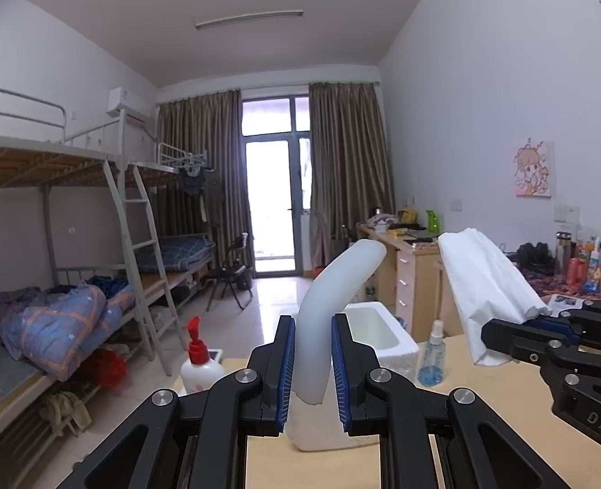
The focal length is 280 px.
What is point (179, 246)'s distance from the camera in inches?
125.86

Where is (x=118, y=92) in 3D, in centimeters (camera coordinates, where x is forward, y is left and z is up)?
(231.3, 212.3, 176.7)

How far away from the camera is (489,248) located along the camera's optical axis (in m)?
0.169

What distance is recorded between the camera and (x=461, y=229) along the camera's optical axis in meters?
1.937

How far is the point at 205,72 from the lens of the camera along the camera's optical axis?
3.317 m

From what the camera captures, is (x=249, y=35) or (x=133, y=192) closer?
(x=249, y=35)

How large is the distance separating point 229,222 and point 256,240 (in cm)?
49.2

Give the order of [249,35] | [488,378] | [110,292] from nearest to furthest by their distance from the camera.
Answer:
[488,378], [110,292], [249,35]

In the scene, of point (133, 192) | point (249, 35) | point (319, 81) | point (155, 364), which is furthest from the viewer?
point (319, 81)

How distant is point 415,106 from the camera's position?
2.531m

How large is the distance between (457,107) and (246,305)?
2.803 metres

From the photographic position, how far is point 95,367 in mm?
1247

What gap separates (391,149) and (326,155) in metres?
0.902

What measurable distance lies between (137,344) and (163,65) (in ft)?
11.258

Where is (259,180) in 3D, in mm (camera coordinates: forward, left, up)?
(3840, 580, 912)

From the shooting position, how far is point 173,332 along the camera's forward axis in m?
2.223

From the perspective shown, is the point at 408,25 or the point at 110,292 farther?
the point at 408,25

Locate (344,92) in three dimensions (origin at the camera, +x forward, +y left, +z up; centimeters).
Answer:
(346.4, -60.6, 216.1)

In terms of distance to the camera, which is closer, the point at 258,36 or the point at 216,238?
the point at 258,36

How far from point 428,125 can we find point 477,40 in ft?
3.706

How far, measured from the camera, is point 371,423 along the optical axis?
0.064 m

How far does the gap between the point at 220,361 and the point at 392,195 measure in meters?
3.511

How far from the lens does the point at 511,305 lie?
12.4cm
